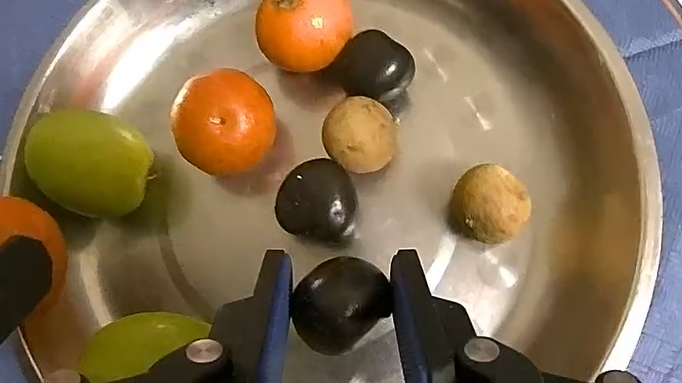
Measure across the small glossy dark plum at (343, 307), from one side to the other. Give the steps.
Physical span ≈ 2.1 cm
Opposite edges: (311, 270), (366, 334)
Span in pixels = sqrt((366 - 311)^2 + (334 - 270)^2) = 84 px
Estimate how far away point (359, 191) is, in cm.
16.0
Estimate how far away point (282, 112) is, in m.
0.174
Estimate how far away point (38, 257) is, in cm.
10.5
